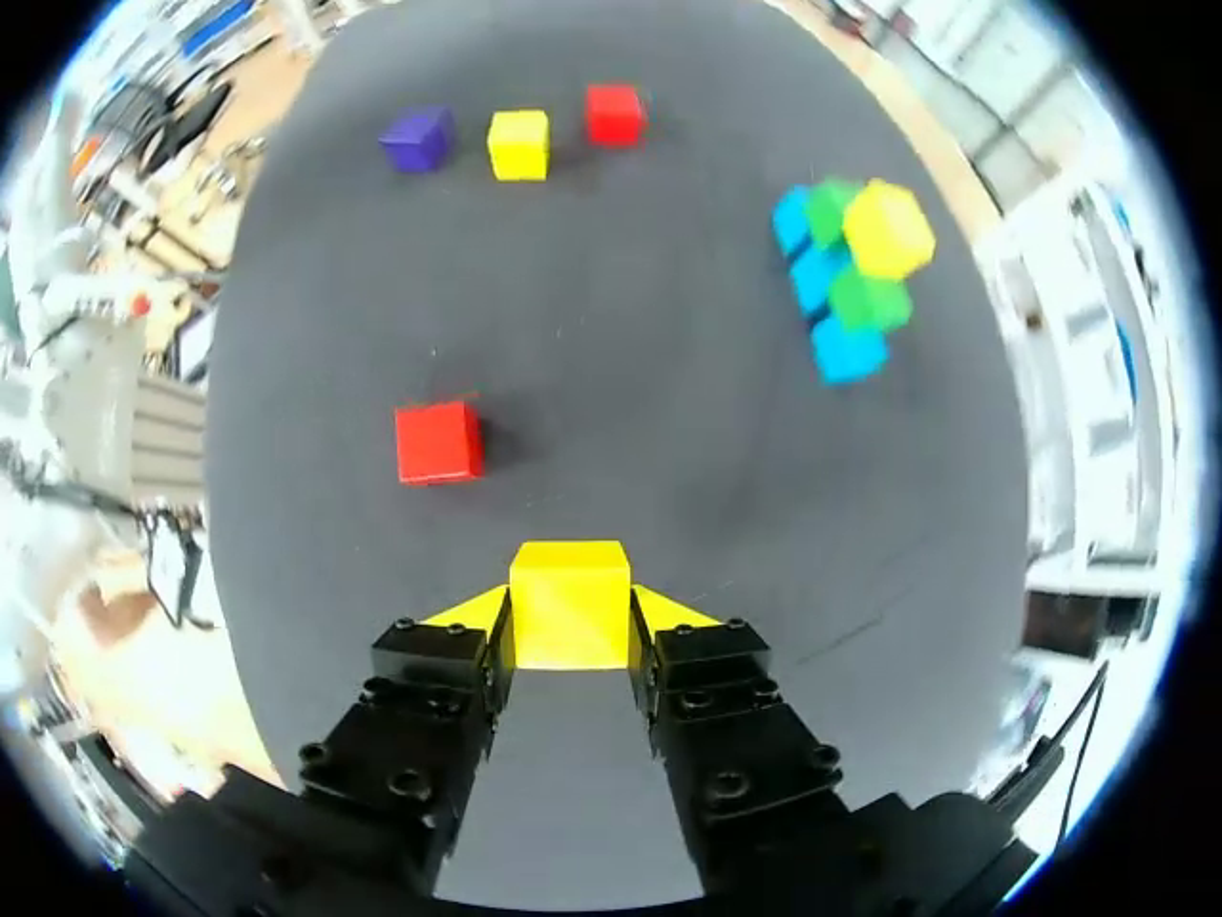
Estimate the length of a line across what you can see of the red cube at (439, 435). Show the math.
Actual size ~ 3.3 cm
Opposite edges: (438, 403), (442, 485)
Size in pixels = sqrt((442 - 438)**2 + (485 - 403)**2) = 82 px
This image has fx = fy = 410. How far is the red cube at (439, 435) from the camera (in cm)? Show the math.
Depth = focal length * actual size / size in pixels = 410 * 3.3 / 82 = 16.5 cm
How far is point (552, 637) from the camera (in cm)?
10.0
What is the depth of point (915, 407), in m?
0.201
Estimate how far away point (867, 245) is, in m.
0.133
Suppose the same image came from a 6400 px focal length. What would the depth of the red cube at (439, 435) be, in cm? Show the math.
Depth = focal length * actual size / size in pixels = 6400 * 3.3 / 82 = 257.6 cm
